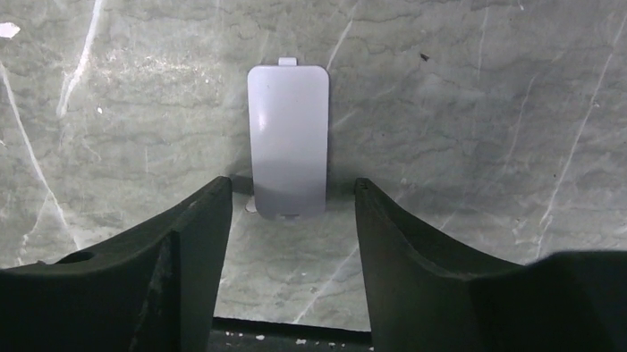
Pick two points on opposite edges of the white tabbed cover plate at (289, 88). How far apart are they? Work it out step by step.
Real size: about 2.8 cm
Opposite edges: (250, 142), (327, 142)
Size in pixels = 327 - 250 = 77 px
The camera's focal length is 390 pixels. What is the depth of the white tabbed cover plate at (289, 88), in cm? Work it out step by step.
Depth = focal length * real size / size in pixels = 390 * 2.8 / 77 = 14.2 cm
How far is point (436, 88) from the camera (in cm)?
13.3
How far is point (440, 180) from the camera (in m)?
0.150
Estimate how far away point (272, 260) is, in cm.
17.3
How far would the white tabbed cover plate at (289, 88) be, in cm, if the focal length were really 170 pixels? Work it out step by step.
Depth = focal length * real size / size in pixels = 170 * 2.8 / 77 = 6.2 cm
